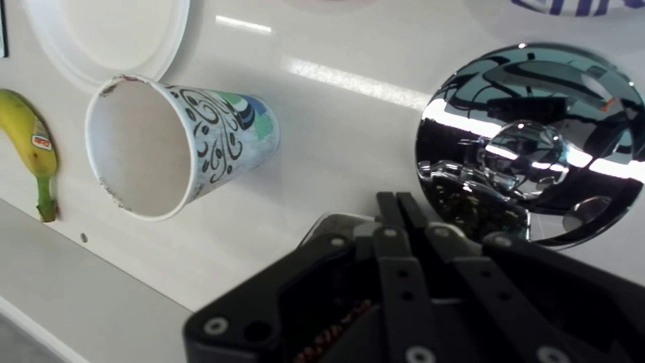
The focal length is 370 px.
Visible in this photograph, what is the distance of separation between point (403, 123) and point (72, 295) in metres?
0.367

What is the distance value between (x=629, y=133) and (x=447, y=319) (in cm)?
18.9

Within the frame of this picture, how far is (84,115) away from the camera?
40.1cm

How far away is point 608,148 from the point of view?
0.208m

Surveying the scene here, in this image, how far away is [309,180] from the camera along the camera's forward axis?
0.304 metres

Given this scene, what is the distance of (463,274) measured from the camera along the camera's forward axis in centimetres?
9.7

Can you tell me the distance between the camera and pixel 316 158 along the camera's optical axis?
0.972 ft

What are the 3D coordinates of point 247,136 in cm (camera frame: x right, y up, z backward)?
(-5.3, 3.1, -25.1)

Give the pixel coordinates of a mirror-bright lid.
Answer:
(529, 131)

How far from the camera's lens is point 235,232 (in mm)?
348

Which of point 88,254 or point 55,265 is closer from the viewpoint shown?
point 55,265

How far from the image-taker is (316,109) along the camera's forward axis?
0.944 feet

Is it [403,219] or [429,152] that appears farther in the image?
[429,152]

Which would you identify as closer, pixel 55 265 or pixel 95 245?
pixel 55 265

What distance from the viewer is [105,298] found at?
38.0 centimetres

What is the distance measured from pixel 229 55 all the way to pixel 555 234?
0.904 ft

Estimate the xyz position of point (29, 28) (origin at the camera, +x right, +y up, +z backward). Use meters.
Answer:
(-0.326, 0.170, -0.407)

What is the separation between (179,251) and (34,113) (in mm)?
246
